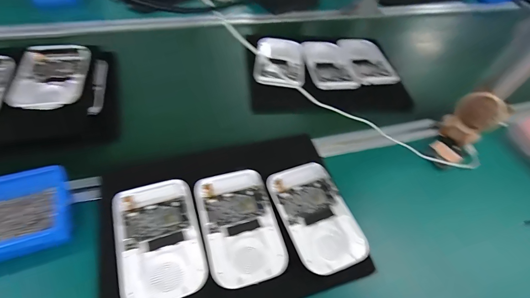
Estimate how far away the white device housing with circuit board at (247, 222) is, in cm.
40.7
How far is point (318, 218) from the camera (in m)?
0.422
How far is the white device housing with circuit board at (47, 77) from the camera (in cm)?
50.1
